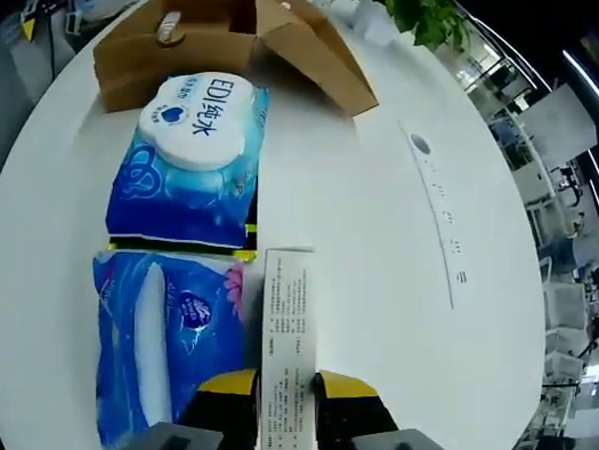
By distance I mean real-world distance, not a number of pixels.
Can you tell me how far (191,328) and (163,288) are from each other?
0.079 ft

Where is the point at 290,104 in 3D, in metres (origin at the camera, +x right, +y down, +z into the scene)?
(-0.009, -0.146, 0.266)

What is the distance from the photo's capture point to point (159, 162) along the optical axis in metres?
0.119

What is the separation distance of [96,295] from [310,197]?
0.663 ft

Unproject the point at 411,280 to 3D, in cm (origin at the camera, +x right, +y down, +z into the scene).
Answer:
(12.0, 5.5, 23.2)

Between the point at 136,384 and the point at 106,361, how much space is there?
0.034 m

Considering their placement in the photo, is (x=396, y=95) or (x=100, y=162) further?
(x=396, y=95)

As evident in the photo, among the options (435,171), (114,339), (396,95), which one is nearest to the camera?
(114,339)

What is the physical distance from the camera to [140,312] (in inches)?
3.55

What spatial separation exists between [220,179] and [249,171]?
1.02 inches

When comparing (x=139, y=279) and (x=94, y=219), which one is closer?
(x=139, y=279)

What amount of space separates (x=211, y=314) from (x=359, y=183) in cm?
20.2

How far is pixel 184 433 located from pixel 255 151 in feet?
0.524

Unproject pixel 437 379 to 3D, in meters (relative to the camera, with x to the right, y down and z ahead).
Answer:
(0.164, 0.170, 0.201)

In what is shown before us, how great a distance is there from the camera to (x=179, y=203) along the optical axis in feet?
0.409

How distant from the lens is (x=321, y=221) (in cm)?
21.7

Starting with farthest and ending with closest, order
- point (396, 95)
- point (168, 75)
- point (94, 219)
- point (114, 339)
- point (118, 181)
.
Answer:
point (396, 95), point (168, 75), point (94, 219), point (118, 181), point (114, 339)

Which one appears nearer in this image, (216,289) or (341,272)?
(216,289)

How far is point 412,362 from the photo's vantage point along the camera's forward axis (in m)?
0.197

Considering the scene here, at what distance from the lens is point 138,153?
11.7cm

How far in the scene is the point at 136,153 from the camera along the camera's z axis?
0.116m

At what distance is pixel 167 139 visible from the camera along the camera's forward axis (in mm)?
118

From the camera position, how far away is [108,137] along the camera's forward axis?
0.175m
